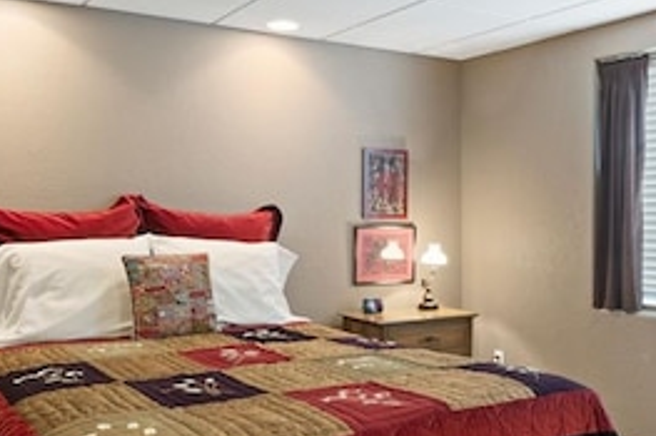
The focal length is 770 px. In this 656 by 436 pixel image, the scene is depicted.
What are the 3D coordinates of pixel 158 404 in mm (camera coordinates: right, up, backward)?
(-464, -526, -2212)

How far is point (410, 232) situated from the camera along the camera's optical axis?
4837mm

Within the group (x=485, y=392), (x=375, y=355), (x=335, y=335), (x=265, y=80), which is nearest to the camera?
(x=485, y=392)

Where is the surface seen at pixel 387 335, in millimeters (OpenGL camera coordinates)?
(352, -662, -4312)

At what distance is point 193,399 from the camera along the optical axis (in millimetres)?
2263

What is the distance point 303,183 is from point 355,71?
78cm

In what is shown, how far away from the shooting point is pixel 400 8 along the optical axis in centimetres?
384

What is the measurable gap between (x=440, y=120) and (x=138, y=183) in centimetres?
199

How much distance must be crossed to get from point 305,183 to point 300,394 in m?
2.31

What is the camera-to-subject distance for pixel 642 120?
385cm

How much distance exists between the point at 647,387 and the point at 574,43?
1.92 m

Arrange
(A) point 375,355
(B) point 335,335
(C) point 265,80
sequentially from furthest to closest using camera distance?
1. (C) point 265,80
2. (B) point 335,335
3. (A) point 375,355

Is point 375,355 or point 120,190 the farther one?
point 120,190

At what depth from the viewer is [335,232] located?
458 cm

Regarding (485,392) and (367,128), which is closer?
(485,392)

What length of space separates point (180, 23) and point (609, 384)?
295 centimetres

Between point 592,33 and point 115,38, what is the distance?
8.16 feet

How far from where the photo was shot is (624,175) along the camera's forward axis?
153 inches

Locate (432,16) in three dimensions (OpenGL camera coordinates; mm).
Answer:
(554, 1034, -3973)

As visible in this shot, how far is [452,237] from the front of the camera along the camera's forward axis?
5.04m

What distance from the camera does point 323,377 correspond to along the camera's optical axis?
2.52m

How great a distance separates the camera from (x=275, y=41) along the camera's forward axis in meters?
4.41

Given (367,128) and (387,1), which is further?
(367,128)
